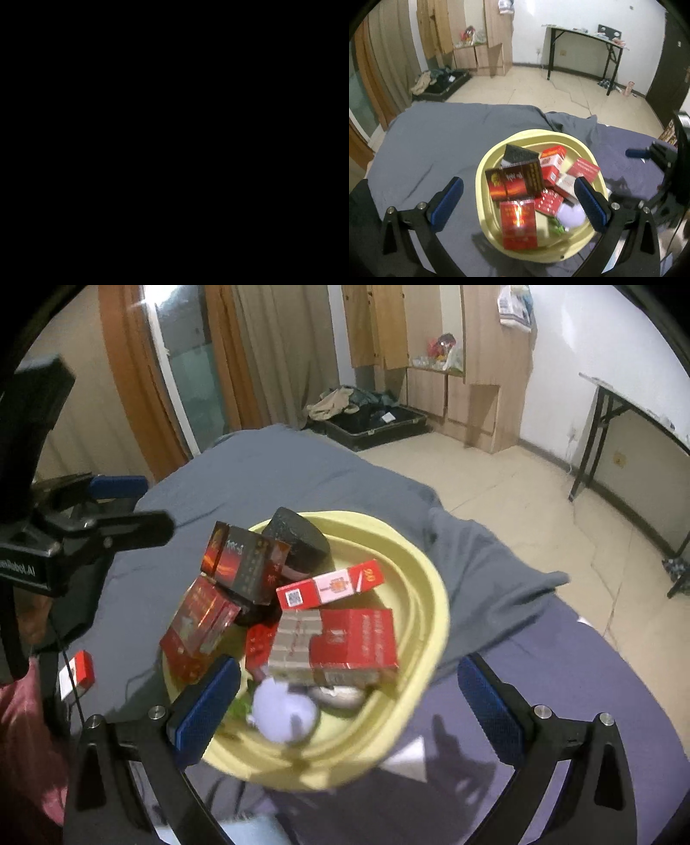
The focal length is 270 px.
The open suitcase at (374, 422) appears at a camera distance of 57.3 inches.
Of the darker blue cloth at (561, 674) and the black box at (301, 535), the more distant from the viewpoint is the black box.
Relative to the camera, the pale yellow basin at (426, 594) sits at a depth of 8.6 inches.
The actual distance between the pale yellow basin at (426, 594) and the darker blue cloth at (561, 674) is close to 5.8 inches.
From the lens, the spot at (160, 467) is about 56.4 inches away.
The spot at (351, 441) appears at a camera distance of 54.8 inches.
